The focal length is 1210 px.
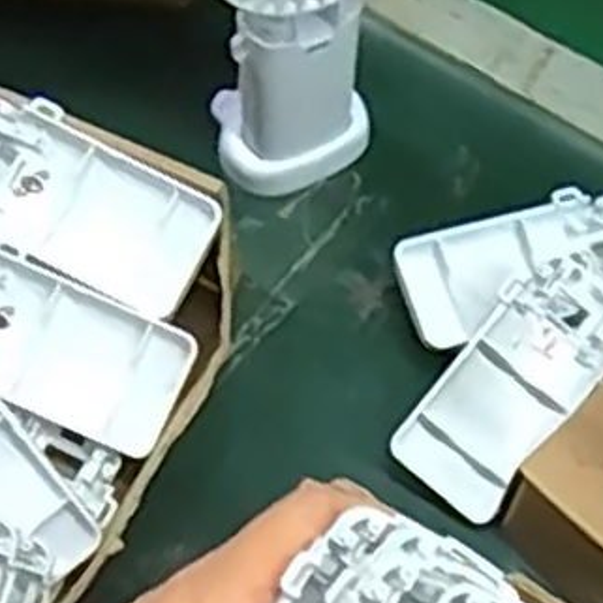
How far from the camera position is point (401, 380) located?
1.509 ft

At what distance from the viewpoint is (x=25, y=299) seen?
41.8 cm

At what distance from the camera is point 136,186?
42.0cm

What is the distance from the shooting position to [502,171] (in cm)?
50.6

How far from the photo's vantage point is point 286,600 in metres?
0.297

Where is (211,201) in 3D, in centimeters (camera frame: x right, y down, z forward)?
(-3.1, -3.4, 41.3)

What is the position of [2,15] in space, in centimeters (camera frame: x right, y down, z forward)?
(-13.5, -12.9, 55.4)

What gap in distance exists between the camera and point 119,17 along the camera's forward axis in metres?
0.560

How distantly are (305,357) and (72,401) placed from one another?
9.5cm

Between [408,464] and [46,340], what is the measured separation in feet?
0.437

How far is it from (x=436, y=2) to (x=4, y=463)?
0.938ft

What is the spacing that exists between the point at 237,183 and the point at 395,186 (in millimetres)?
66

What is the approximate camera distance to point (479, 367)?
430 millimetres

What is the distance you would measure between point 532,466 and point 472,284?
0.303 ft

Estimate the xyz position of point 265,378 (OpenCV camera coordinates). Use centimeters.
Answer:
(-1.3, 2.9, 45.8)

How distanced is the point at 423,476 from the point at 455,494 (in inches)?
0.53

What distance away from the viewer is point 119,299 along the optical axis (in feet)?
1.355

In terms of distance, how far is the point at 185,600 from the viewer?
292mm
